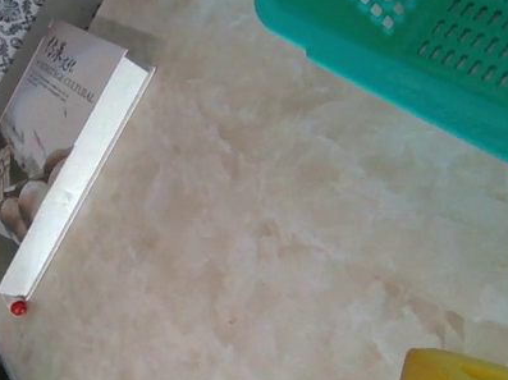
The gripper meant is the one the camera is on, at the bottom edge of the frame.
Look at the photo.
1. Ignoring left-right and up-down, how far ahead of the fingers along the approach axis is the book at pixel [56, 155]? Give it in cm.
approximately 37.9 cm
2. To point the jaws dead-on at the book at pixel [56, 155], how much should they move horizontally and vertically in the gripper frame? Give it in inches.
left 5.0 in; down 4.4 in
